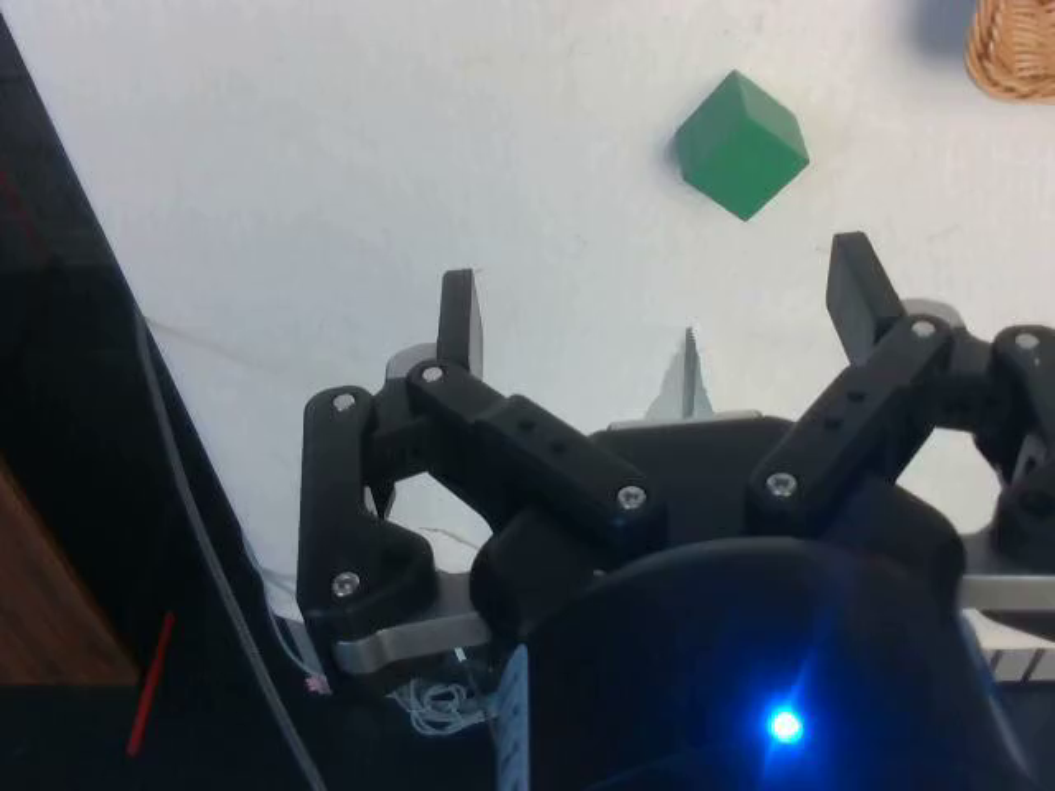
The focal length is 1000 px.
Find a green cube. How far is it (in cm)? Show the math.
Position in the image: (742, 147)
Edges: (702, 190), (780, 105)
Size in the image = √((780 - 702)² + (190 - 105)²) = 115 px
True size ≈ 6.3 cm
Distance from the camera = focal length × true size / size in the image = 1000 × 6.3 / 115 = 54.8 cm
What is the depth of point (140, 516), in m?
1.272
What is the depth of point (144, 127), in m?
0.597
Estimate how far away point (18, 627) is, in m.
1.034
